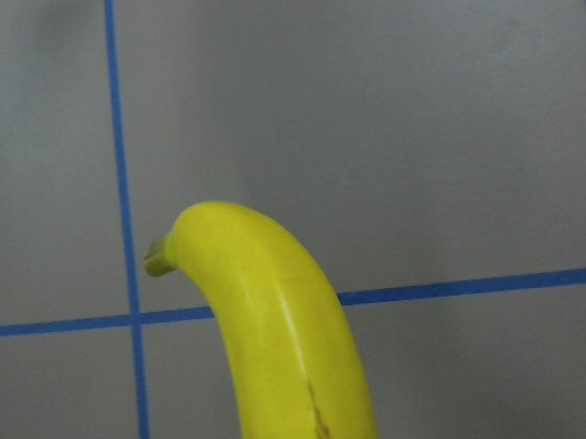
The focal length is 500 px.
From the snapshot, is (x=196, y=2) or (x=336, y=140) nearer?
(x=336, y=140)

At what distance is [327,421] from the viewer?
13.4cm

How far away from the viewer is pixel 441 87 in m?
0.378

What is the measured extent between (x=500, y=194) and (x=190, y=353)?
0.273m

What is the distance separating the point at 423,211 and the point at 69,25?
0.388 meters

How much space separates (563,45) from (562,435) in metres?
0.266

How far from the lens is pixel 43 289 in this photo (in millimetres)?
464

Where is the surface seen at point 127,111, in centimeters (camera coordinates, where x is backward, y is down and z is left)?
(-45.5, -10.1, 15.4)

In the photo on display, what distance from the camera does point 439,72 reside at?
379 millimetres

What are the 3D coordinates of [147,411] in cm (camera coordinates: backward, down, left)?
(-42.3, 16.3, 12.4)

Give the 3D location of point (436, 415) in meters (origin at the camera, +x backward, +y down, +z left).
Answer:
(-0.360, 0.138, -0.101)

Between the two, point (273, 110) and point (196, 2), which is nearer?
point (273, 110)

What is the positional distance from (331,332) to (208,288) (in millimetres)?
50

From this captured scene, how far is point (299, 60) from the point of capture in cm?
41.2

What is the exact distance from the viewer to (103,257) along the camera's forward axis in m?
0.449

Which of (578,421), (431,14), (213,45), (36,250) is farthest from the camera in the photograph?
(36,250)

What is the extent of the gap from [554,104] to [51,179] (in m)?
0.437

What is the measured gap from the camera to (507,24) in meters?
0.369

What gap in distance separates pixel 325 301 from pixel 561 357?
0.251m

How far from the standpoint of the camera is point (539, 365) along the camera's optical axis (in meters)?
0.345

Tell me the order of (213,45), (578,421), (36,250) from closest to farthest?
1. (578,421)
2. (213,45)
3. (36,250)

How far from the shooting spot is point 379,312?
0.377 metres

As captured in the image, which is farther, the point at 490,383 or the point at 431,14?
the point at 431,14
